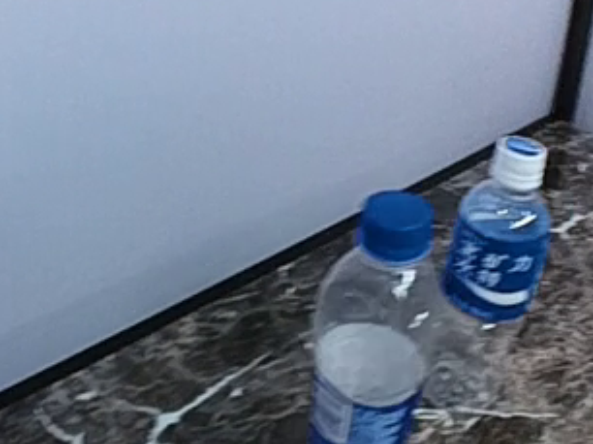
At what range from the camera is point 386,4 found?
628 mm

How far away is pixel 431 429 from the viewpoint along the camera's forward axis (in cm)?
47.0

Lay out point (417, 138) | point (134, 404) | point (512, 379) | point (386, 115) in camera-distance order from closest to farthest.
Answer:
point (134, 404), point (512, 379), point (386, 115), point (417, 138)

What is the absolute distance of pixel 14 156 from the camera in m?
0.426

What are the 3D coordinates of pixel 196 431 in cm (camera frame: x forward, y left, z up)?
(45.8, 7.0, -15.0)

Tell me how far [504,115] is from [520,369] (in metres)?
0.462

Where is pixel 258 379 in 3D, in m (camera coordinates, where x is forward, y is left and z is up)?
(0.504, 0.028, -0.121)

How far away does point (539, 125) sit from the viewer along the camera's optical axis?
95.3 cm

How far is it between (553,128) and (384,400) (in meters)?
0.724

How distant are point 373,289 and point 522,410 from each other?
27.5 centimetres

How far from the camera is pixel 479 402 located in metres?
0.491

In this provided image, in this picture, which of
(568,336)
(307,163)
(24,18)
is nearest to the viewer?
(24,18)

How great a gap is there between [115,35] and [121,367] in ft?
0.836

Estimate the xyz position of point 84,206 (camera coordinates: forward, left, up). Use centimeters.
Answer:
(48.3, 15.9, 1.3)

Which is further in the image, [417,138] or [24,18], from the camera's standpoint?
[417,138]

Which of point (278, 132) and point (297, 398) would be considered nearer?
point (297, 398)

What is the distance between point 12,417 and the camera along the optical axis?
1.487 ft

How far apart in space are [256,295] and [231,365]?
88mm

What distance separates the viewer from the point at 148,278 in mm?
561

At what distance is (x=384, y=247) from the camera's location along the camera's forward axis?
0.901ft

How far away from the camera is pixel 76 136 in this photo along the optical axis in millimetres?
455

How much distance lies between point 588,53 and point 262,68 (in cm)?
63.8

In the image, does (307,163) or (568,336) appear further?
(307,163)
